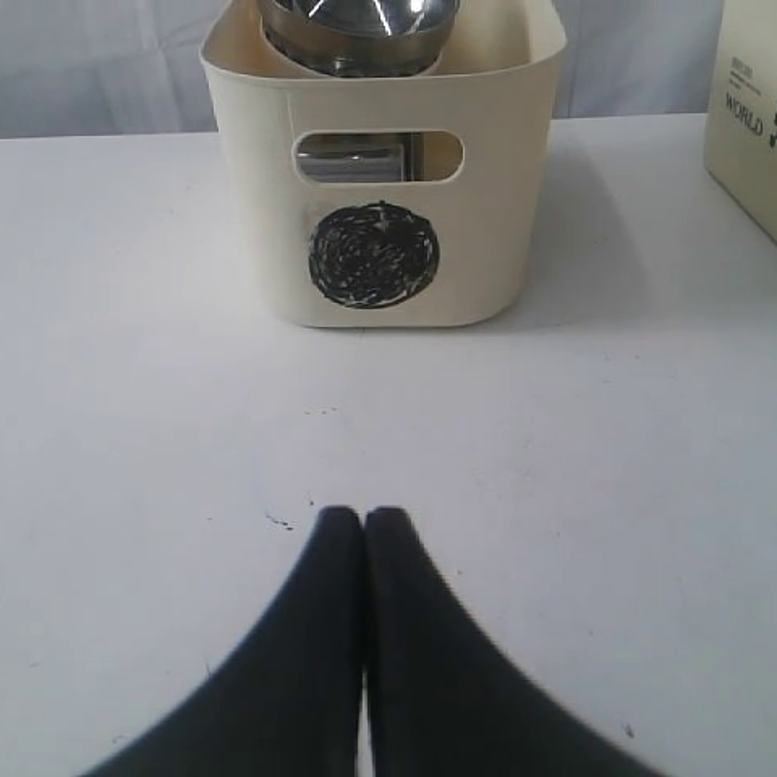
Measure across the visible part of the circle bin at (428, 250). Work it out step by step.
Real span ≈ 15.7 cm
Edge pixels: (227, 163), (543, 163)
Apparent span = 543 − 227 = 316 px
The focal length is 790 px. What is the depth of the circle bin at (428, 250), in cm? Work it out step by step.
Distance from the camera = focal length × real span / apparent span = 790 × 15.7 / 316 = 39.2 cm
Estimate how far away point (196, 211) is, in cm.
58.0
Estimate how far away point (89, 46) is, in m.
0.722
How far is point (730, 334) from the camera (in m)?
0.428
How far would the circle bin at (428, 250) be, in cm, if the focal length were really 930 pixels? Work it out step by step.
Distance from the camera = focal length × real span / apparent span = 930 × 15.7 / 316 = 46.2 cm
